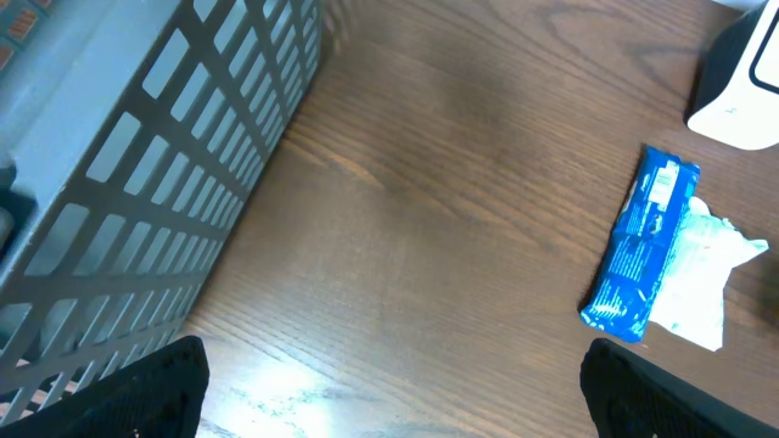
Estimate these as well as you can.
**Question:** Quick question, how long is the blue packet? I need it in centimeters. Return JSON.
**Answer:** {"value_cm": 18.8}

